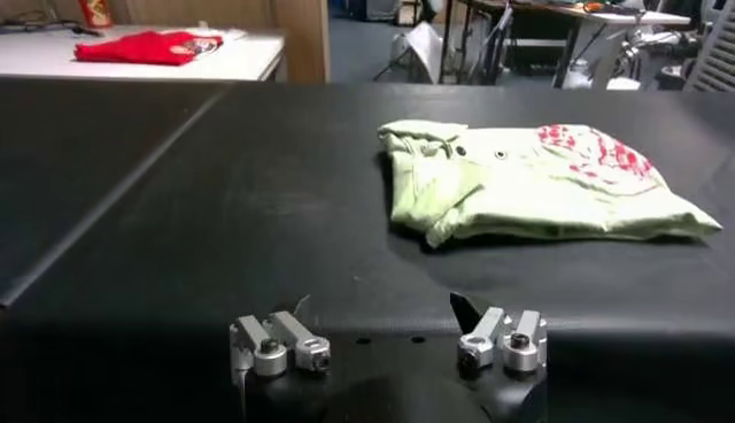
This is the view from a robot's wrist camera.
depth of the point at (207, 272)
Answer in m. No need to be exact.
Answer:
0.30 metres
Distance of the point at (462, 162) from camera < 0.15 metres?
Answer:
no
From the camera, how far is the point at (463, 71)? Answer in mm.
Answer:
2400 millimetres
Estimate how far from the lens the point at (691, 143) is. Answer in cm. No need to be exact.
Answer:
53 centimetres
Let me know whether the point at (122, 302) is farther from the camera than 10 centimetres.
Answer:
yes
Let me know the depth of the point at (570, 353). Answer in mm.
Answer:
265 millimetres
